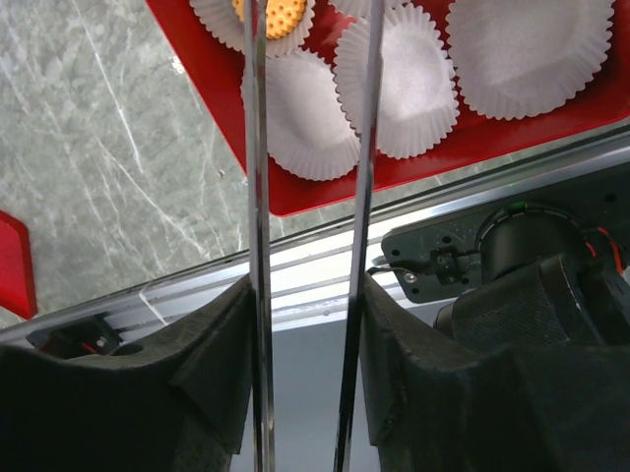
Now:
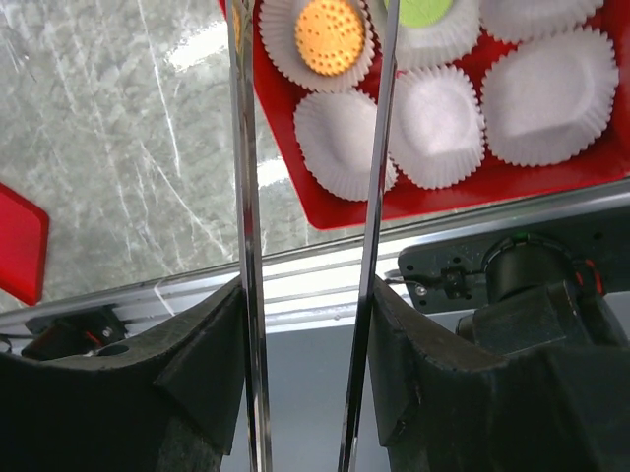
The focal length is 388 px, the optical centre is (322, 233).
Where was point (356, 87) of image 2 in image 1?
[302, 46]
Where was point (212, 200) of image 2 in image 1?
[178, 195]
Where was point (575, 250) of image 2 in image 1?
[584, 217]
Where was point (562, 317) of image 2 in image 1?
[557, 299]
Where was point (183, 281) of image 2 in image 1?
[167, 284]
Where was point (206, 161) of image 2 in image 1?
[165, 153]
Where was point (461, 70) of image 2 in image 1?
[420, 8]
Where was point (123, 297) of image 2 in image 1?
[113, 305]
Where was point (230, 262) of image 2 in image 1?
[209, 260]
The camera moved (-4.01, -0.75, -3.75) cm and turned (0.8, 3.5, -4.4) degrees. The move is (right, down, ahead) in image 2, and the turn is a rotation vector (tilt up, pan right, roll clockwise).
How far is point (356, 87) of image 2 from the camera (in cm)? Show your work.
In image 1: (302, 46)
Lens distortion: small
Corrected for the turn = (302, 46) rotated by (-0.8, -3.5, 4.4) degrees = (293, 50)
Parallax in x = 293 - 356 = -63 px
Pixels from centre = 293 - 322 = -29 px
Depth = (focal length × move right - pixels from centre × move ahead) / parallax = (388 × (-4.01) - (-29) × (-3.75)) / (-63) = (-1555.88 - 108.75) / (-63) = -1664.63 / (-63) = 26.4 cm
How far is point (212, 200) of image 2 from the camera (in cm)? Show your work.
In image 1: (178, 195)
Lens distortion: small
Corrected for the turn = (178, 195) rotated by (-0.8, -3.5, 4.4) degrees = (154, 187)
Parallax in x = 154 - 212 = -58 px
Pixels from centre = 154 - 322 = -168 px
Depth = (focal length × move right - pixels from centre × move ahead) / parallax = (388 × (-4.01) - (-168) × (-3.75)) / (-58) = (-1555.88 - 630) / (-58) = -2185.88 / (-58) = 37.7 cm
